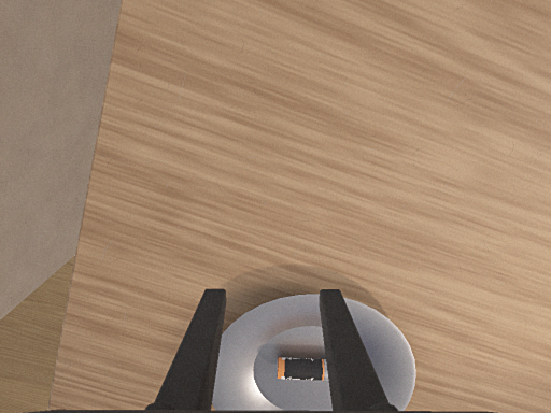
**For this photo, is the spot at pixel (252,54) or the spot at pixel (274,390) closer to the camera?**
spot at pixel (252,54)

**How much greater is the camera distance to the plate near (302,339) than to the spot at pixel (137,82), in cm? Digits only.**
5.6

**Distance between the battery near (301,369) and the spot at pixel (534,139) please
Give it in cm. Digits only.**
21.2

**Measure the straight-line distance from the spot at pixel (50,190) to the plate near (302,339). Give it in cm. Digits only.**
79.1

**Which is nearest the camera out of the battery near (301,369) and the spot at pixel (50,190)?**
battery near (301,369)

**Give the depth of the spot at pixel (534,139) relative to the camera. Give it in cm. Digits only.**
21.4

**What distance separates the spot at pixel (252,54) from the spot at pixel (242,77), in cm? Digits only.**
1.4

**Between the spot at pixel (434,269) and the spot at pixel (274,390), what's the distance, in cm? Digits only.**
15.3

